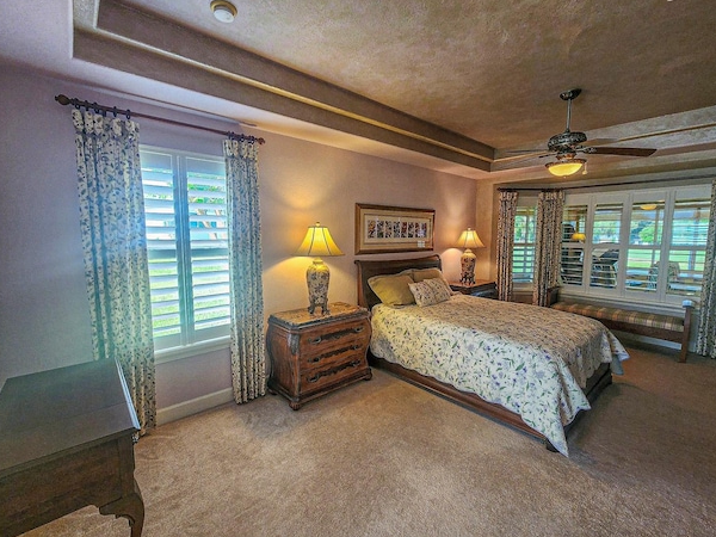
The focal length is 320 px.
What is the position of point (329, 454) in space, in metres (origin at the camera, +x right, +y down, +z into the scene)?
(-0.20, 1.29, 2.23)

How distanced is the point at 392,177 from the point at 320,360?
8.03 ft

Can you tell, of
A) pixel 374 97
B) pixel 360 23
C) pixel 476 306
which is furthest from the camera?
pixel 476 306

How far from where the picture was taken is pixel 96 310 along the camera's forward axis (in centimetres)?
211

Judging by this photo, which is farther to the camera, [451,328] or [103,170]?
[451,328]

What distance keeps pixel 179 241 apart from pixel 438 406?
8.54 ft

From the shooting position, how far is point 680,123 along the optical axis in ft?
10.2

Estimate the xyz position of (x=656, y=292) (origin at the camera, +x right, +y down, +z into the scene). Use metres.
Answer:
(4.26, 0.34, 4.67)

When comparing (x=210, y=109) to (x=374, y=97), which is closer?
(x=210, y=109)

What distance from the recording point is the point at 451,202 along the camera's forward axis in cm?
498

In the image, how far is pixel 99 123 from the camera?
2022mm

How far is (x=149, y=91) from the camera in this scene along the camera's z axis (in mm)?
2044

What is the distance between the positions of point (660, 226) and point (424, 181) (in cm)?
340

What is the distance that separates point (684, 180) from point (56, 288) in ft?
22.4

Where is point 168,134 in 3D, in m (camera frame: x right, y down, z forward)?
(-1.45, -1.03, 2.37)

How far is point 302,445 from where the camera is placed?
2.32 meters

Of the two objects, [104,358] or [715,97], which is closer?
[104,358]

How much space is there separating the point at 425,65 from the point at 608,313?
430cm

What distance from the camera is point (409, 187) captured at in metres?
4.31

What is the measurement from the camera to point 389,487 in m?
1.96

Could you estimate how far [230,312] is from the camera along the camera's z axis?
277 centimetres

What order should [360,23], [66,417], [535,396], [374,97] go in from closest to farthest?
1. [66,417]
2. [360,23]
3. [535,396]
4. [374,97]

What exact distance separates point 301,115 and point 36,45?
1.56 meters
